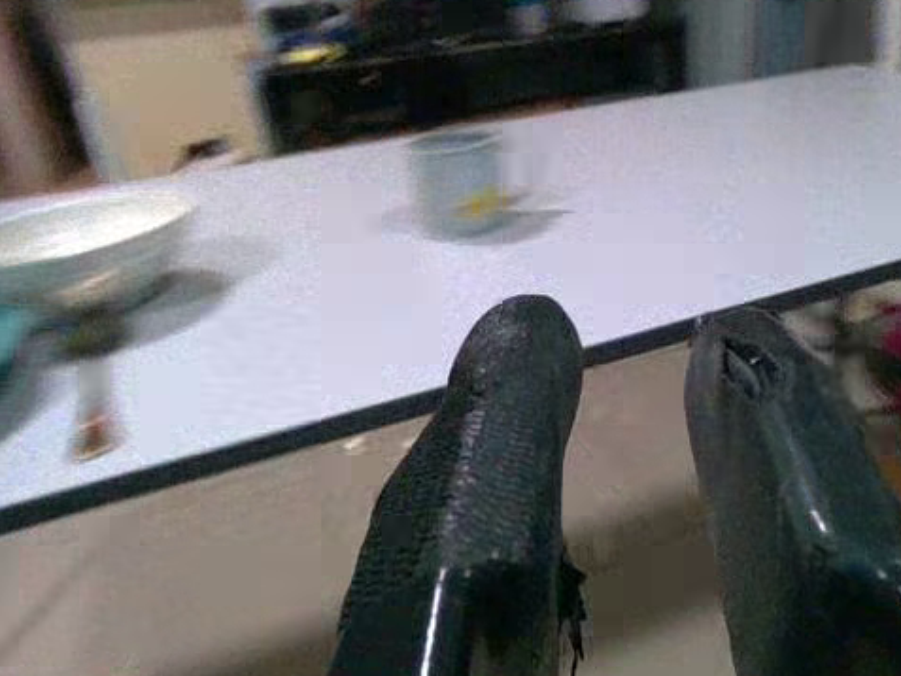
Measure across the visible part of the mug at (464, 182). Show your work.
Physical span ≈ 7.1 cm
Opposite edges: (416, 189), (502, 177)
Span in the image = √((502 − 416)² + (189 − 177)²) = 87 px
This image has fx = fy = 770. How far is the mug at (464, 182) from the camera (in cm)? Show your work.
Distance = focal length × physical span / span in the image = 770 × 7.1 / 87 = 62.8 cm
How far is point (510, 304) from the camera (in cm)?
9.9
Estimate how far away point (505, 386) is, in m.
0.07
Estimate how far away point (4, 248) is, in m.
0.54
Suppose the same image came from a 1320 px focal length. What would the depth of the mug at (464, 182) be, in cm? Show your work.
Distance = focal length × physical span / span in the image = 1320 × 7.1 / 87 = 107.7 cm
